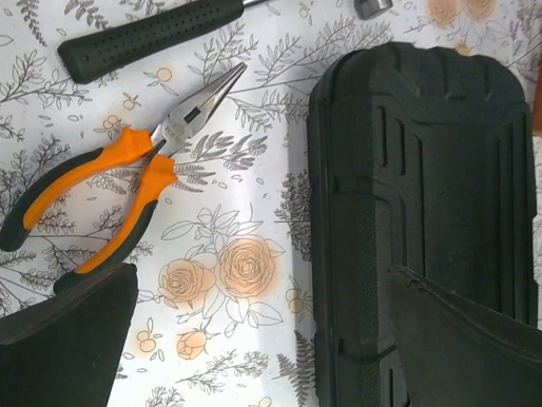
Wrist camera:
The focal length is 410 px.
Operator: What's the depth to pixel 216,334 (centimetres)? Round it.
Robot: Roughly 25 centimetres.
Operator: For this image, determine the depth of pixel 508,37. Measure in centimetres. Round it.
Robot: Roughly 35 centimetres.
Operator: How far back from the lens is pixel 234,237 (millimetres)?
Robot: Roughly 257 millimetres.
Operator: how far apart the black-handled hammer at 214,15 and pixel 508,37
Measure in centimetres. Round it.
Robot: Roughly 26 centimetres.
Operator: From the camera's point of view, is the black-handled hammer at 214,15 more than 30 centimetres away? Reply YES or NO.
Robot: NO.
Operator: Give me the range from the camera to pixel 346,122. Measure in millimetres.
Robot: Roughly 225 millimetres.
